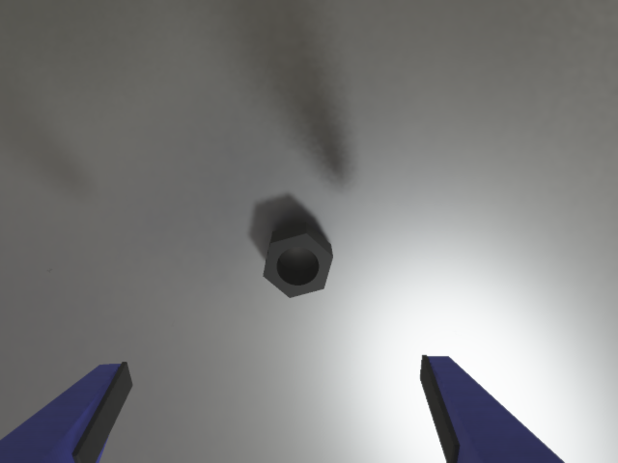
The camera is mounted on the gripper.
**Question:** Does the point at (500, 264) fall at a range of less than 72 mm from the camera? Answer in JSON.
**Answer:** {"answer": false}

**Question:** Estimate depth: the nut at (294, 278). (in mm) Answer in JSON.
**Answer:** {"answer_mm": 141}

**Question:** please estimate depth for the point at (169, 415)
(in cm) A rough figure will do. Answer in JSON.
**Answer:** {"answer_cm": 17}

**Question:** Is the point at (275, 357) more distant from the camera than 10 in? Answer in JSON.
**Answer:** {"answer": false}

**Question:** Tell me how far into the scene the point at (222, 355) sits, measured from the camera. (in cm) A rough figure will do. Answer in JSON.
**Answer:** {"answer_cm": 16}

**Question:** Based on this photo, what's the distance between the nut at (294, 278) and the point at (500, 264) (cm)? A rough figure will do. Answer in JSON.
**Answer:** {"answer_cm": 7}

